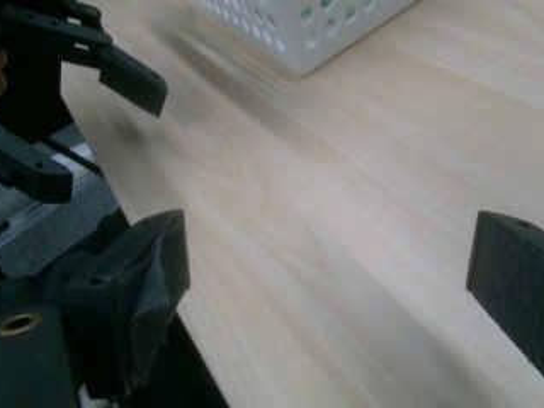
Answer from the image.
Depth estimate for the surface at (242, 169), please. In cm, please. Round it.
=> 21 cm
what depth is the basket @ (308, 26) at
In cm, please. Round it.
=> 21 cm
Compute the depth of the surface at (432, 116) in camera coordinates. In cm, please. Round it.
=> 18 cm
